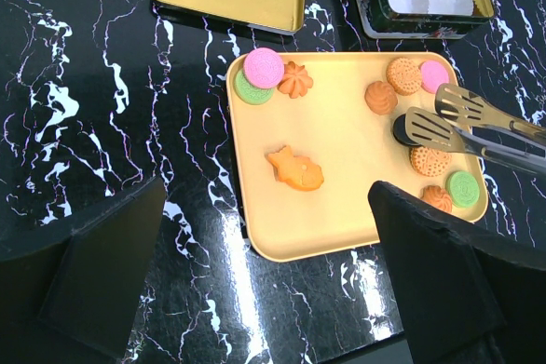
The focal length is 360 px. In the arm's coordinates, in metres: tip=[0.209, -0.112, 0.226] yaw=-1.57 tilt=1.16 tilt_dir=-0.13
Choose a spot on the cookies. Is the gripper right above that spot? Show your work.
Cookies: at (295, 169)
Spot straight below the gripper: (203, 222)
Gap right in the image ≈ 0.088 m
Gap up in the image ≈ 0.056 m
Image right, in the arm's axes = (cos(yaw), sin(yaw)) = (cos(-1.57), sin(-1.57)) = (0.001, -1.000)
Image up, in the arm's axes = (-sin(yaw), cos(yaw)) = (1.000, 0.001)
Move = gap right * image right + gap up * image up = 0.088 * (0.001, -1.000) + 0.056 * (1.000, 0.001) = (0.056, -0.088) m
Goal = tip + move = (0.209, -0.112) + (0.056, -0.088) = (0.265, -0.200) m
Distance to move = sqrt(0.056^2 + (-0.088)^2) = 0.104 m
Lined up (within 0.02 m)? 0.104 >= 0.02, so no
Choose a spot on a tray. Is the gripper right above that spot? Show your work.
Tray: at (346, 159)
Spot straight below the gripper: (203, 222)
Gap right in the image ≈ 0.153 m
Gap up in the image ≈ 0.074 m
Image right, in the arm's axes = (cos(yaw), sin(yaw)) = (cos(-1.57), sin(-1.57)) = (0.001, -1.000)
Image up, in the arm's axes = (-sin(yaw), cos(yaw)) = (1.000, 0.001)
Move = gap right * image right + gap up * image up = 0.153 * (0.001, -1.000) + 0.074 * (1.000, 0.001) = (0.074, -0.153) m
Goal = tip + move = (0.209, -0.112) + (0.074, -0.153) = (0.283, -0.265) m
Distance to move = sqrt(0.074^2 + (-0.153)^2) = 0.170 m
Lined up (within 0.02 m)? 0.170 >= 0.02, so no
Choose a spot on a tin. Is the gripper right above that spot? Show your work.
Tin: at (421, 28)
Spot straight below the gripper: (203, 222)
Gap right in the image ≈ 0.248 m
Gap up in the image ≈ 0.243 m
Image right, in the arm's axes = (cos(yaw), sin(yaw)) = (cos(-1.57), sin(-1.57)) = (0.001, -1.000)
Image up, in the arm's axes = (-sin(yaw), cos(yaw)) = (1.000, 0.001)
Move = gap right * image right + gap up * image up = 0.248 * (0.001, -1.000) + 0.243 * (1.000, 0.001) = (0.243, -0.248) m
Goal = tip + move = (0.209, -0.112) + (0.243, -0.248) = (0.452, -0.360) m
Distance to move = sqrt(0.243^2 + (-0.248)^2) = 0.347 m
Lined up (within 0.02 m)? 0.347 >= 0.02, so no
